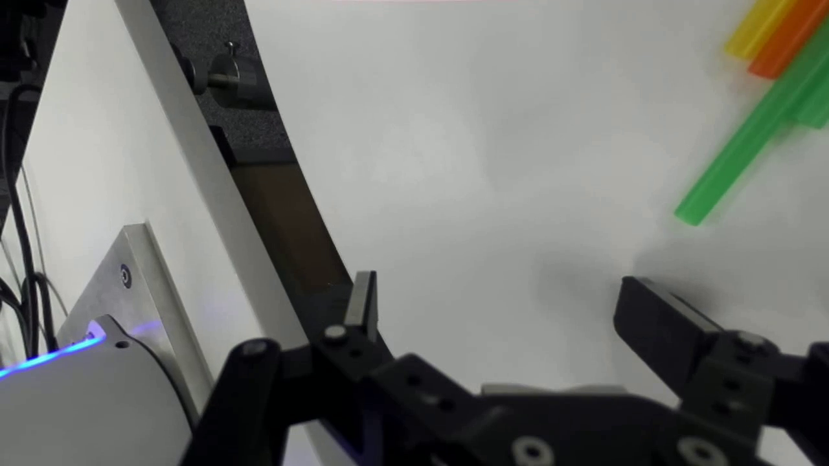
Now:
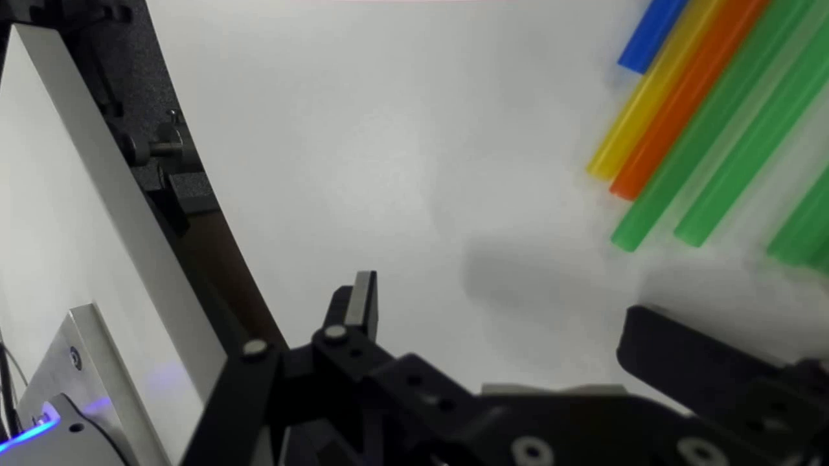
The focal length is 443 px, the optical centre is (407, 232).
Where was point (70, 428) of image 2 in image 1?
[115, 345]
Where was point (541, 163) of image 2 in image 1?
[653, 48]
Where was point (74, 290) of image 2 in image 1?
[126, 211]
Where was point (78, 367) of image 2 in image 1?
[127, 285]
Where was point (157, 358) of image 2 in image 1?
[210, 275]
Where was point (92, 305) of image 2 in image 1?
[145, 225]
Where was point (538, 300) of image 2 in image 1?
[633, 198]
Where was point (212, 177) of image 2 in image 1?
[278, 93]
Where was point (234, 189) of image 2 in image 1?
[302, 104]
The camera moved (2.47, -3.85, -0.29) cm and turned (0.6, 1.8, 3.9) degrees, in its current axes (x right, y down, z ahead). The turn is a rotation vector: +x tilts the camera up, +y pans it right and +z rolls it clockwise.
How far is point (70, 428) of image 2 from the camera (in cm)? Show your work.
Same point in image 1: (115, 345)
Lens distortion: small
Corrected for the turn = (115, 345) rotated by (-0.6, -1.8, -3.9) degrees = (103, 373)
Disparity in y = 373 − 428 = -55 px
Pixels from centre = 373 − 232 = 141 px
Depth = (focal length × move down − pixels from centre × move ahead) ÷ disparity = (443 × (-3.85) − 141 × (-0.29)) ÷ (-55) = (-1705.55 − (-40.89)) ÷ (-55) = -1664.66 ÷ (-55) = 30.3 cm
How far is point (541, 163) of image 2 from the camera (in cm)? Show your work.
Same point in image 1: (653, 48)
Lens distortion: small
Corrected for the turn = (653, 48) rotated by (-0.6, -1.8, -3.9) degrees = (622, 41)
Disparity in y = 41 − 163 = -122 px
Pixels from centre = 41 − 232 = -191 px
Depth = (focal length × move down − pixels from centre × move ahead) ÷ disparity = (443 × (-3.85) − (-191) × (-0.29)) ÷ (-122) = (-1705.55 − 55.39) ÷ (-122) = -1760.94 ÷ (-122) = 14.4 cm
